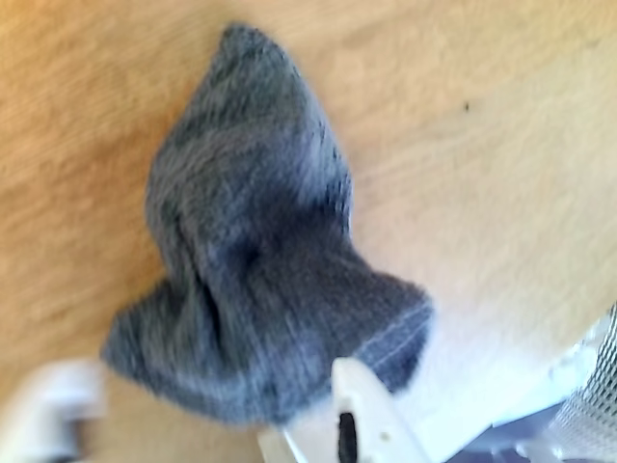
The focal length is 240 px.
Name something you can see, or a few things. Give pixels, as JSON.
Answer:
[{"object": "cloth", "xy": [260, 251]}]

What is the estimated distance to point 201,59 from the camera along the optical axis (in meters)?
0.129

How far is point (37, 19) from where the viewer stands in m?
0.118
